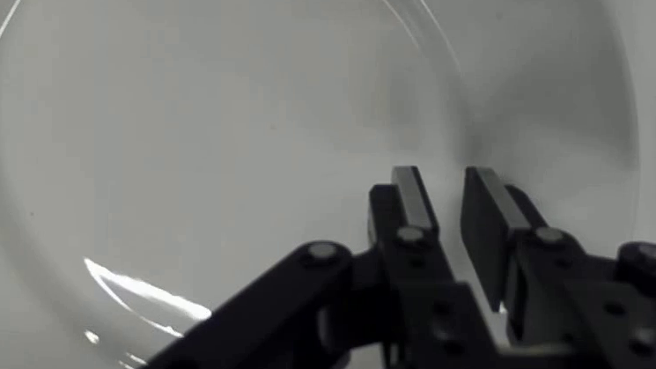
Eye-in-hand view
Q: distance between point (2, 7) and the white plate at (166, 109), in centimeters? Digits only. 6.5
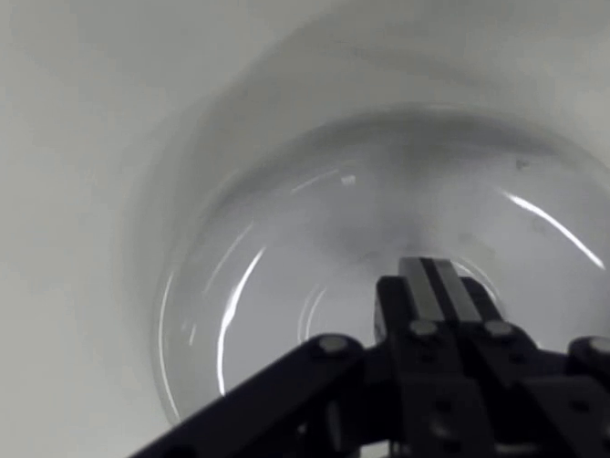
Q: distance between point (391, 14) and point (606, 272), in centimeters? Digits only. 9.8
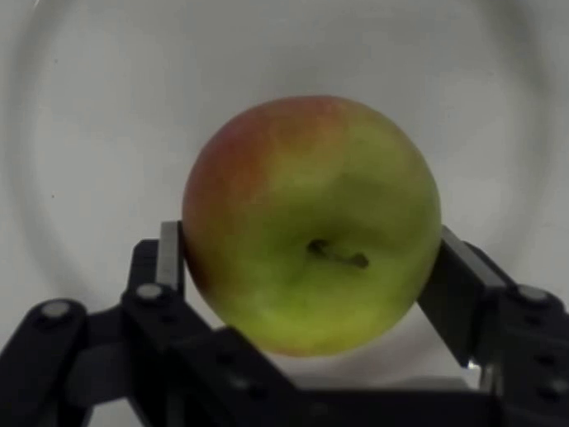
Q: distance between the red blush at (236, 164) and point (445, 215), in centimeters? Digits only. 9.3
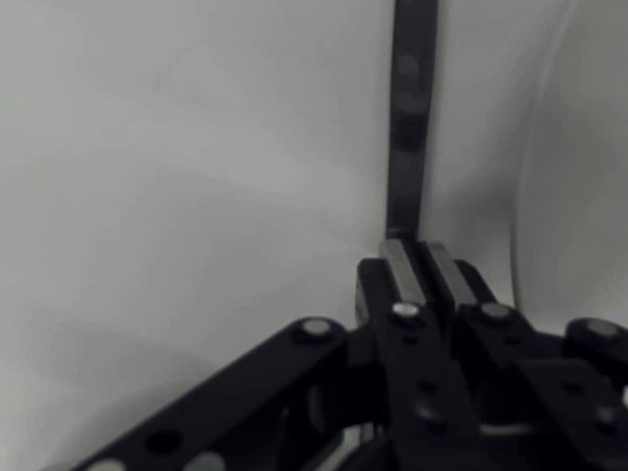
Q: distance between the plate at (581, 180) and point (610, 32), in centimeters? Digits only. 3.5
